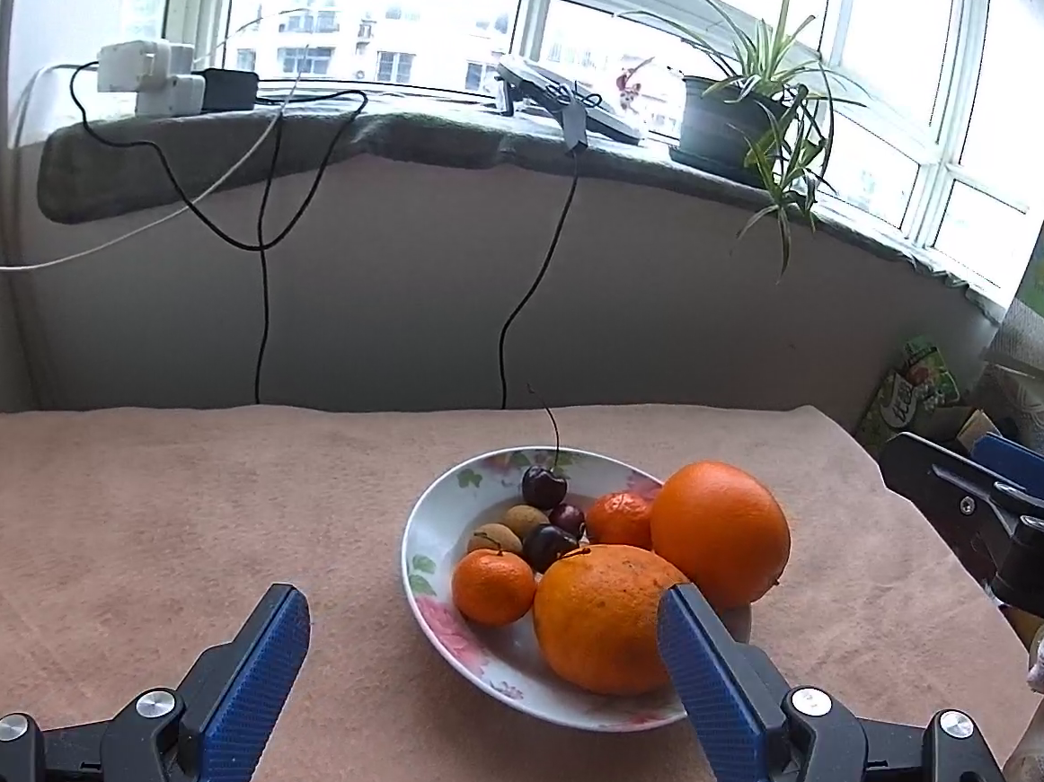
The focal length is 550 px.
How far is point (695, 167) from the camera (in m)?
0.538
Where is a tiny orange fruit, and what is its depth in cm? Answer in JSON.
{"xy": [491, 586], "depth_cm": 22.6}
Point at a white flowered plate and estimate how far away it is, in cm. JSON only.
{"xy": [506, 663], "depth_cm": 22.3}
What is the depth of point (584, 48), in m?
1.011
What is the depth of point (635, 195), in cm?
47.2
